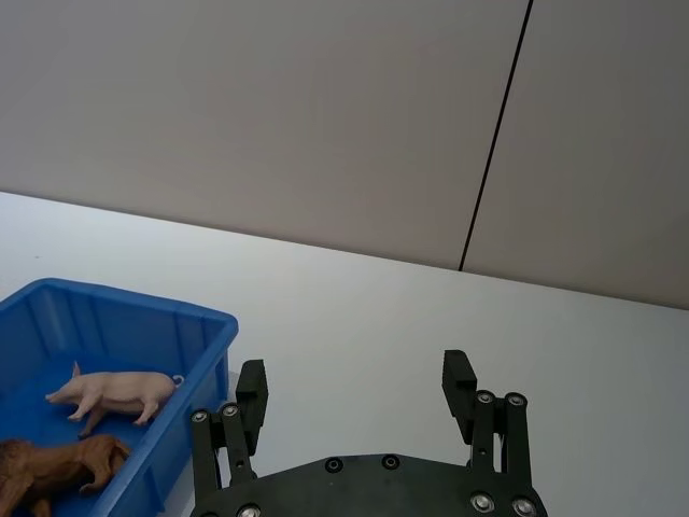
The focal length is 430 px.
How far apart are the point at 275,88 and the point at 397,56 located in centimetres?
14.5

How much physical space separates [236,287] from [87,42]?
35.1cm

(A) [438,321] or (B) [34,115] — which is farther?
(B) [34,115]

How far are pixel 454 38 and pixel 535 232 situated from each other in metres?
0.240

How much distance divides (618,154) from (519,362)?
0.806ft

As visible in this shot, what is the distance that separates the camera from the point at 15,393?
0.328 metres

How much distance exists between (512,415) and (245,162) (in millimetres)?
475

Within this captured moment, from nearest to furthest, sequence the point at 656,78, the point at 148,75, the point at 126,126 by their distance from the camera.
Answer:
the point at 656,78, the point at 148,75, the point at 126,126

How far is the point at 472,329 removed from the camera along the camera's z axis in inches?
17.73

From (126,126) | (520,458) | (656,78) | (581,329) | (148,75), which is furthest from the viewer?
(126,126)

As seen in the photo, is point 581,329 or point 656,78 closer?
point 656,78

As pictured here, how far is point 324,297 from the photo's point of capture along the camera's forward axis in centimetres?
47.9

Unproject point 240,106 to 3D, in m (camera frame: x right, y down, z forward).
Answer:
(-0.124, -0.185, 0.511)

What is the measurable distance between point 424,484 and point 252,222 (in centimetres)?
51.4

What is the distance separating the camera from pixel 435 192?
20.11 inches

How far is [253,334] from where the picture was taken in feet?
1.381

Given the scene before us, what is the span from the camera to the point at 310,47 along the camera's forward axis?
46.3 centimetres

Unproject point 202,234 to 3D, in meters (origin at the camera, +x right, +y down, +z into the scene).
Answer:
(-0.189, -0.033, 0.572)

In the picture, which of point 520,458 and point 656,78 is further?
point 656,78

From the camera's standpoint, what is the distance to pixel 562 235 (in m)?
0.503

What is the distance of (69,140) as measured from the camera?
58.0 cm

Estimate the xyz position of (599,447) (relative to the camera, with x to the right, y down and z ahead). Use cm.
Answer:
(20.9, 15.4, 34.3)

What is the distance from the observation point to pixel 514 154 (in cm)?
46.9
